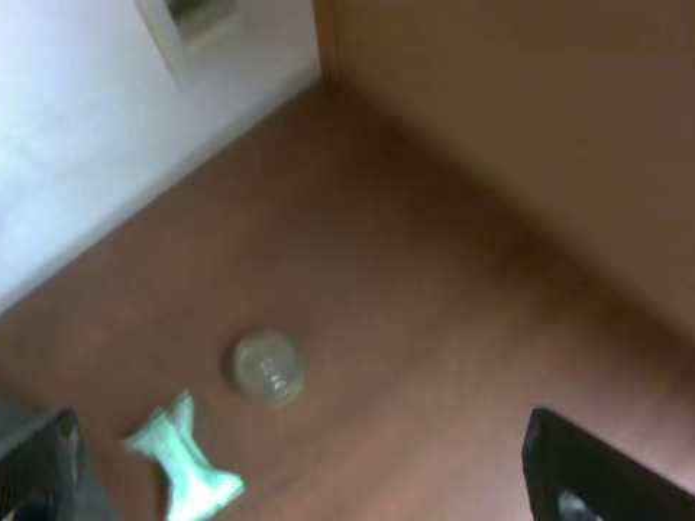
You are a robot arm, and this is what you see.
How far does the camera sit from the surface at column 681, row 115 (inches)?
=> 15.5 in
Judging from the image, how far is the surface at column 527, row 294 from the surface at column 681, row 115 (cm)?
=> 24.0 cm
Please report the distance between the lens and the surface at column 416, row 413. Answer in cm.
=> 51.9 cm
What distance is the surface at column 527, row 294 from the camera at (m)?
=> 0.569 m
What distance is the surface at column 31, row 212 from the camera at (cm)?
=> 52.4 cm
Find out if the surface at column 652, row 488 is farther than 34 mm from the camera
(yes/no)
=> yes
